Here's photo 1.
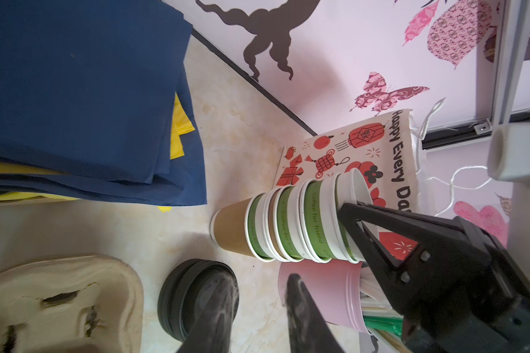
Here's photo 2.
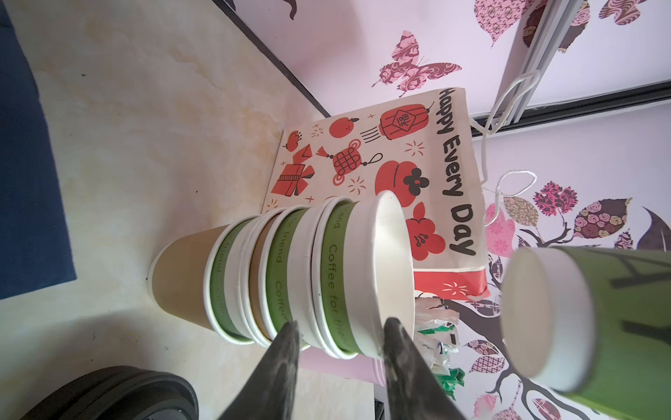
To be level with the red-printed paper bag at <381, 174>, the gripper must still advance 19 centimetres.
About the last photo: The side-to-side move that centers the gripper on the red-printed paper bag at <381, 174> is 5 centimetres right.
